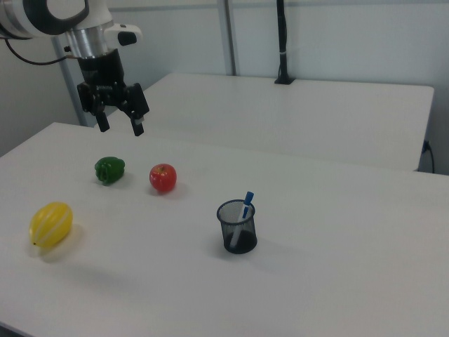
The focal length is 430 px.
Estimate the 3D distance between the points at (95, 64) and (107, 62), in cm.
2.1
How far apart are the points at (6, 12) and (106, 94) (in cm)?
21.6
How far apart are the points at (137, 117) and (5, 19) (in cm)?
27.1
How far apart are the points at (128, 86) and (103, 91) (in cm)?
5.9
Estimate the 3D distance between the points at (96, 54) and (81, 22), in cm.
5.9
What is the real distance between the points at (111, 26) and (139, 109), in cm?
15.5
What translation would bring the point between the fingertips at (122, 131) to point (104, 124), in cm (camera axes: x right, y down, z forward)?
-4.1, -1.6, 1.2
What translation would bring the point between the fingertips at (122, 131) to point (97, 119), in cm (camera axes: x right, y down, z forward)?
-5.2, -2.6, -0.1
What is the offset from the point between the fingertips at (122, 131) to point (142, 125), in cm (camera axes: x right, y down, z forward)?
4.7, -0.9, -3.5
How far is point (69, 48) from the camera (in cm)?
77.0
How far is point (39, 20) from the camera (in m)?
0.638
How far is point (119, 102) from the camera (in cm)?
81.2
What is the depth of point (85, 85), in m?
0.849
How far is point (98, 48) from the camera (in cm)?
74.8
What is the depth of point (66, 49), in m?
0.770
